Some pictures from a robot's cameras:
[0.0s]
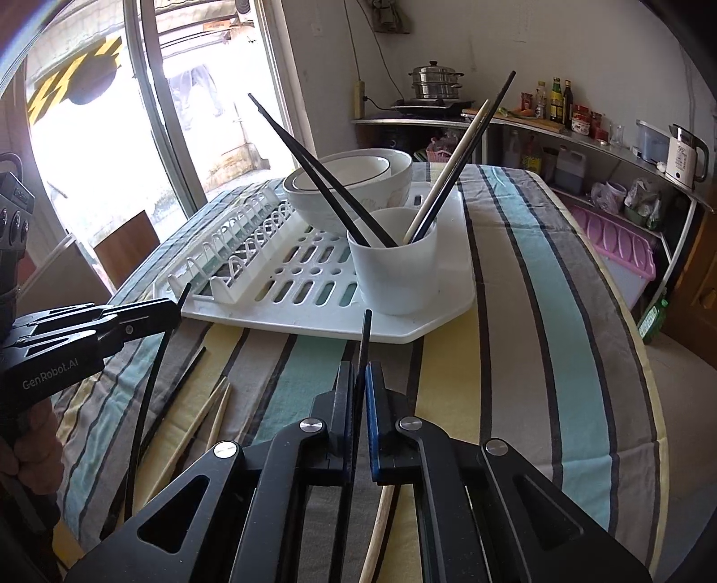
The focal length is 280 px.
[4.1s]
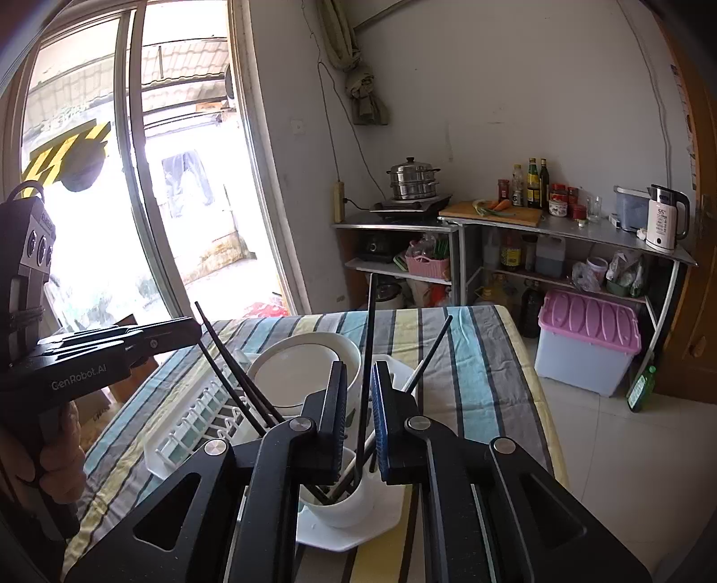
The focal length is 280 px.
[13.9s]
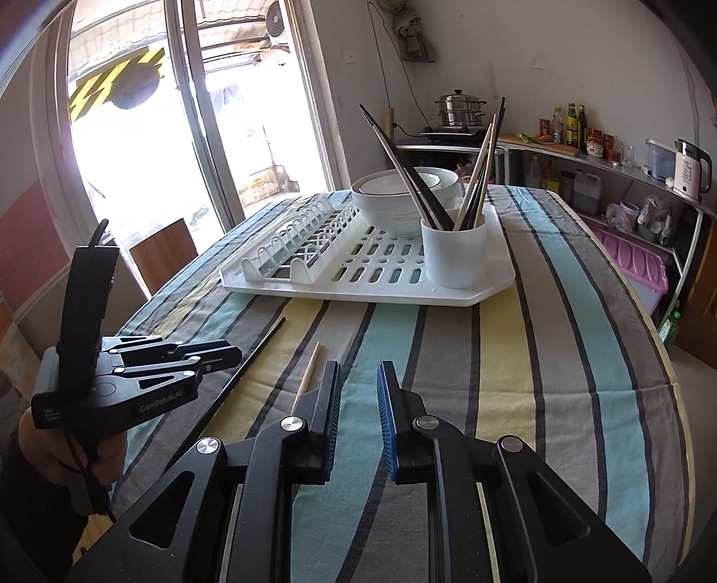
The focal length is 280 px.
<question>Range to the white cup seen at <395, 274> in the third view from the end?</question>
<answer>188 mm</answer>
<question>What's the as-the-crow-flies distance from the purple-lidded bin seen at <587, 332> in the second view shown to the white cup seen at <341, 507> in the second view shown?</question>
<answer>1179 mm</answer>
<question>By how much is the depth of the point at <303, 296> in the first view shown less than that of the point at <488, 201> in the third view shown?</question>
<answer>206 mm</answer>
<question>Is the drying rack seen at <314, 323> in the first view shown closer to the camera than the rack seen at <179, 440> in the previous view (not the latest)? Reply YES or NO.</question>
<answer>YES</answer>
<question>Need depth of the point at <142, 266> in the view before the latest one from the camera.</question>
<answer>981 mm</answer>
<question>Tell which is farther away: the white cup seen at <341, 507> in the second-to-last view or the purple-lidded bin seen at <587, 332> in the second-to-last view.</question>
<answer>The purple-lidded bin</answer>
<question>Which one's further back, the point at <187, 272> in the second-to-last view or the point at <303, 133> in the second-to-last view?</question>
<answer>The point at <187, 272> in the second-to-last view</answer>
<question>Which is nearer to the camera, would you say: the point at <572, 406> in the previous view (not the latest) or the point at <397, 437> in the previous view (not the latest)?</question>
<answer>The point at <397, 437> in the previous view (not the latest)</answer>
